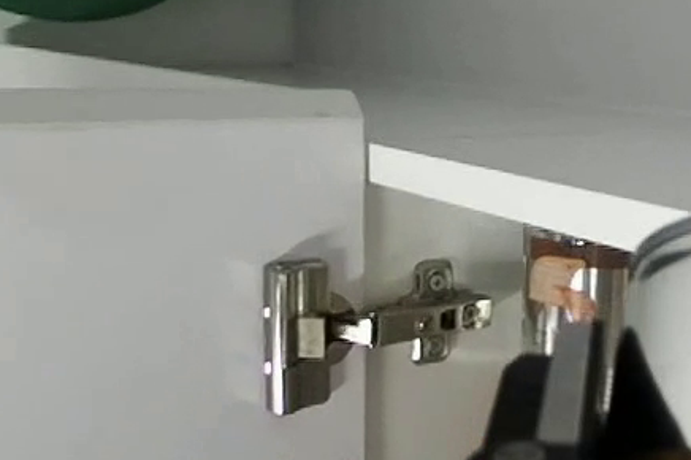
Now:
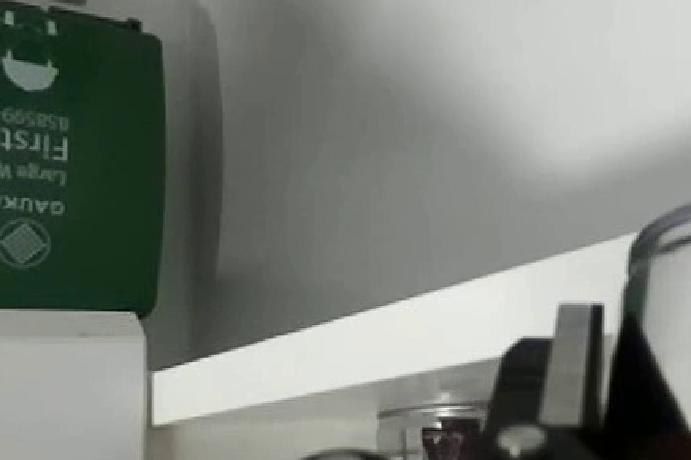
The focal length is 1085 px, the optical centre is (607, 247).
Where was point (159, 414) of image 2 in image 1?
[373, 175]
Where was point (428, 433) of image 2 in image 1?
hidden
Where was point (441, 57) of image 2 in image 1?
out of view
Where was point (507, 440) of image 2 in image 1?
on the gripper
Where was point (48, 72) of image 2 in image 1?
out of view
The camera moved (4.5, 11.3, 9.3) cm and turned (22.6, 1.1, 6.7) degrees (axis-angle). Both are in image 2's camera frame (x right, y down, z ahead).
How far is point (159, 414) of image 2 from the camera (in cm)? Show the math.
In image 1: (373, 175)
Lens distortion: small
Without the rotation = (373, 175) rotated by (-22.6, -1.1, -6.7) degrees = (355, 648)
Parallax in y = 648 − 414 = 234 px
Pixels from centre = 648 − 247 = 401 px
Depth = (focal length × move down − pixels from centre × move ahead) ÷ parallax = (1085 × 11.3 − 401 × 9.3) ÷ 234 = (12260.5 − 3729.3) ÷ 234 = 8531.2 ÷ 234 = 36.5 cm
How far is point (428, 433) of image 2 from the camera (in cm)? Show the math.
In image 1: hidden, so can't triangulate
Depth ≈ 37.9 cm
